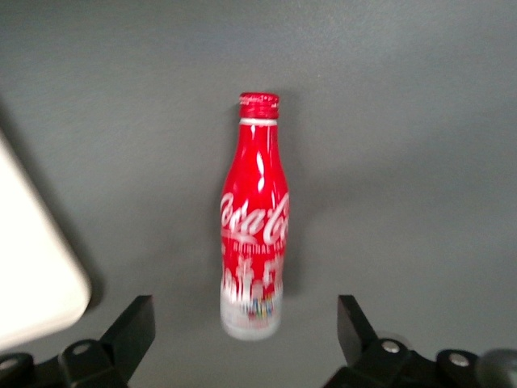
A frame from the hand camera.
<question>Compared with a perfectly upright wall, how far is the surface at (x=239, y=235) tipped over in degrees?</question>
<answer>67°</answer>
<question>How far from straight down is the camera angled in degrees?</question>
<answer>16°</answer>
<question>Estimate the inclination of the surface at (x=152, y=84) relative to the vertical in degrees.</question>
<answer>90°</answer>
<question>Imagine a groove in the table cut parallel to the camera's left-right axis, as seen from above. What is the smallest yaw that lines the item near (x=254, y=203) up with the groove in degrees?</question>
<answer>88°</answer>
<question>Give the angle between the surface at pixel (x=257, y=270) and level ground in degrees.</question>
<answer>4°</answer>
